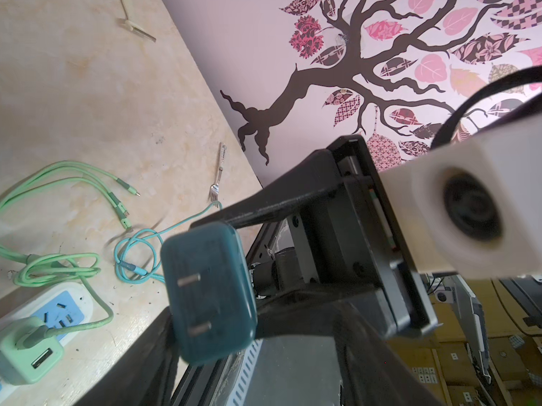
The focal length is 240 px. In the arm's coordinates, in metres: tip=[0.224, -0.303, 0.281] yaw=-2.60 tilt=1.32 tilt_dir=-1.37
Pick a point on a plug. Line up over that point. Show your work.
Plug: at (23, 359)
Spot straight below the gripper: (254, 319)
Gap right in the image ≈ -0.018 m
Gap up in the image ≈ -0.002 m
Image right, in the arm's axes = (cos(yaw), sin(yaw)) = (cos(-2.60), sin(-2.60)) = (-0.857, -0.516)
Image up, in the arm's axes = (-sin(yaw), cos(yaw)) = (0.516, -0.857)
Move = gap right · image right + gap up · image up = -0.018 · (-0.857, -0.516) + (-0.002) · (0.516, -0.857) = (0.014, 0.011) m
Goal = tip + move = (0.224, -0.303) + (0.014, 0.011) = (0.238, -0.292) m
Distance to move = √(0.014² + 0.011²) = 0.018 m
Already lined up (within 0.02 m)? 0.018 < 0.02, so yes
